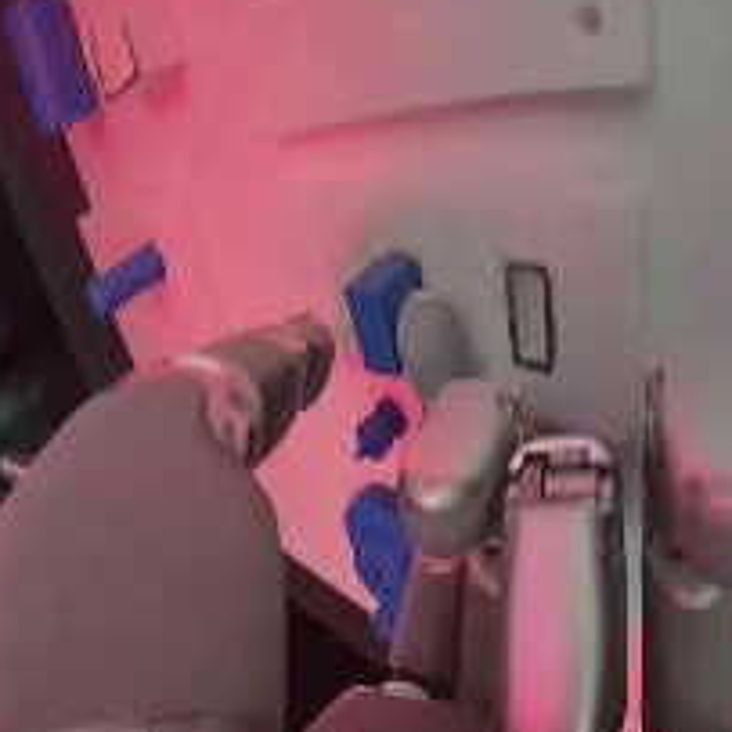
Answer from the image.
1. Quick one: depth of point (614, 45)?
About 3.1 in
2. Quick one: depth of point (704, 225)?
About 3.3 in
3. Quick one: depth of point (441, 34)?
About 3.9 in
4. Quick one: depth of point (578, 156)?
About 3.8 in
